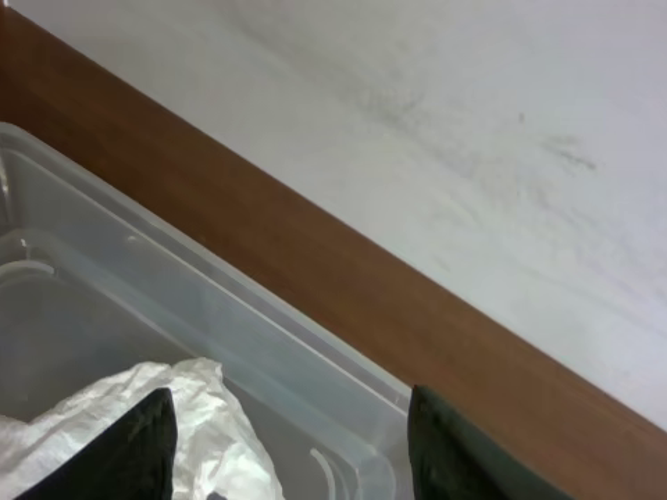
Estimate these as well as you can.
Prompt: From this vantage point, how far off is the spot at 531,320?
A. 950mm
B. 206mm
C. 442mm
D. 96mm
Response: C

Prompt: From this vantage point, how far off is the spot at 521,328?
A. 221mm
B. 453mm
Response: B

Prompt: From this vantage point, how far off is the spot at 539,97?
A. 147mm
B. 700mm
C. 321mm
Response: C

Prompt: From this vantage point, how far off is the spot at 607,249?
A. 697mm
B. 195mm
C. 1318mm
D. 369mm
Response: D

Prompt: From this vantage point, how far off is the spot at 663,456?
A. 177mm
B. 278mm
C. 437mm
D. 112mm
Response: C

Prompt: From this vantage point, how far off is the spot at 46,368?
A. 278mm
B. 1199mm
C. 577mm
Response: A

